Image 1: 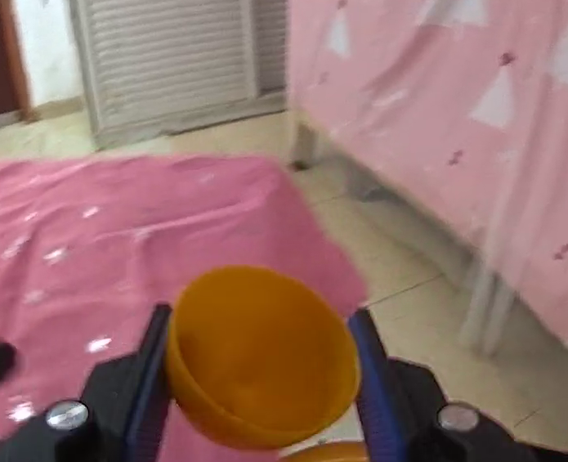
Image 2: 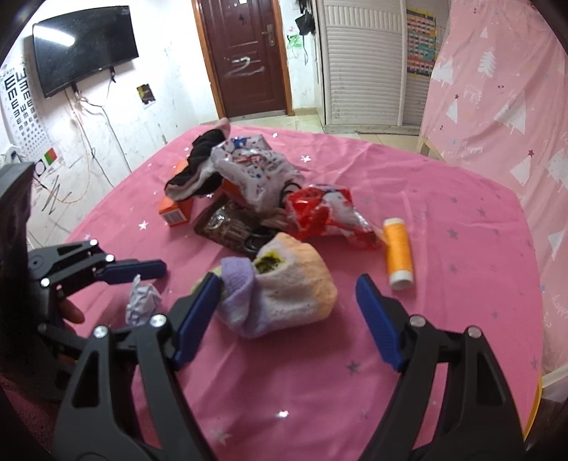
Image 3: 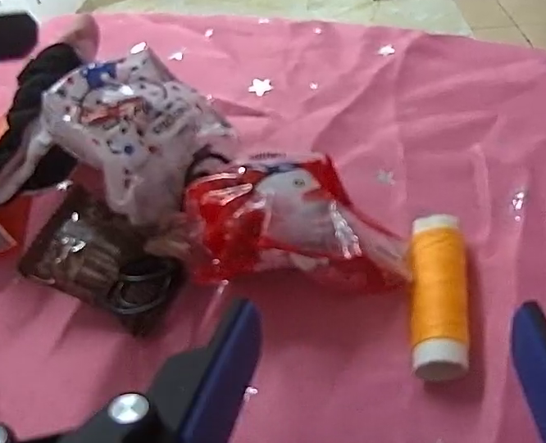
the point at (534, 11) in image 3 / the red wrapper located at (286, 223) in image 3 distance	6.4 feet
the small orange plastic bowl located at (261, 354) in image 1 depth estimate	0.4 feet
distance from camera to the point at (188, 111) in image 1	7.3 feet
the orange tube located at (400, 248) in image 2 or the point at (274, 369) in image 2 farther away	the orange tube located at (400, 248) in image 2
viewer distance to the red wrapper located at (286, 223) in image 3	0.5 feet
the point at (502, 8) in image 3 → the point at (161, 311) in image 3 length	6.4 feet
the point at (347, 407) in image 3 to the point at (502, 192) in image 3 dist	0.3 feet
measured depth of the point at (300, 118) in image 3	0.8 feet
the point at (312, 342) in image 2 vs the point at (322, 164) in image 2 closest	the point at (312, 342) in image 2
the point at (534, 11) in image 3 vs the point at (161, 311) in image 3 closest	the point at (161, 311) in image 3
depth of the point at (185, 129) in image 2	7.0 feet
